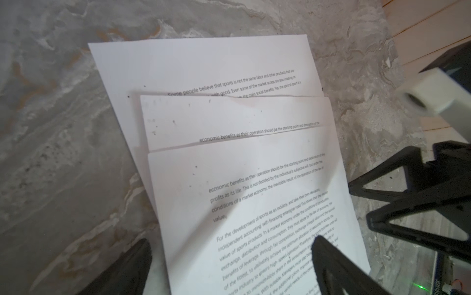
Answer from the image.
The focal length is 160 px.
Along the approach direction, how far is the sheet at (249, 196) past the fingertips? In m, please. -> Around 0.045 m to go.
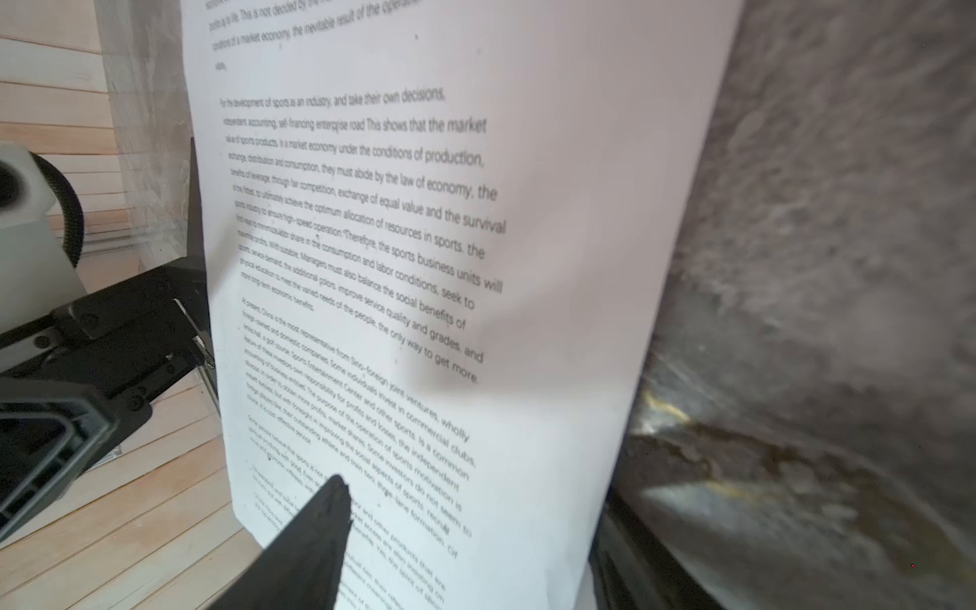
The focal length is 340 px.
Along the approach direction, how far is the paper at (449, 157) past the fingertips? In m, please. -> Around 0.027 m to go.
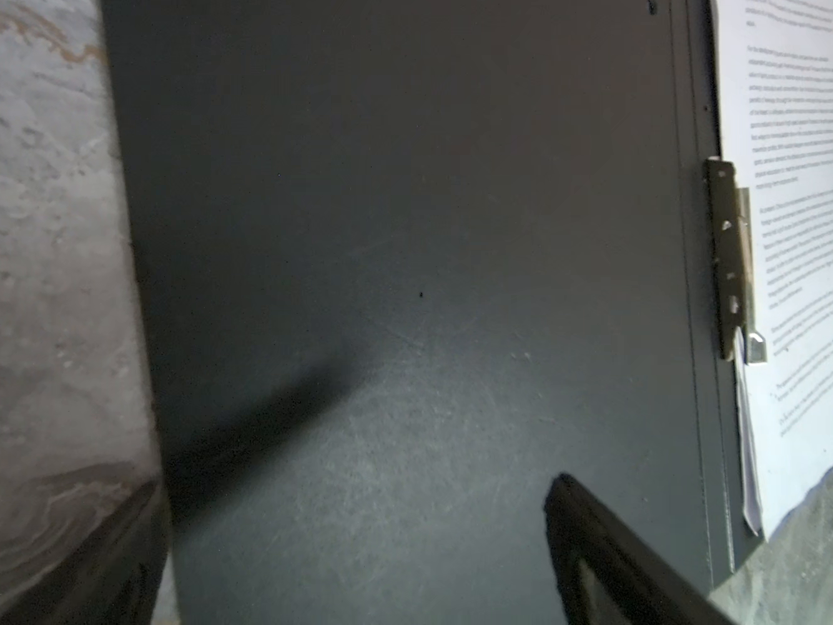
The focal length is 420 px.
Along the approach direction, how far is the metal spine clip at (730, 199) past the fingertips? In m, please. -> Around 0.148 m to go.
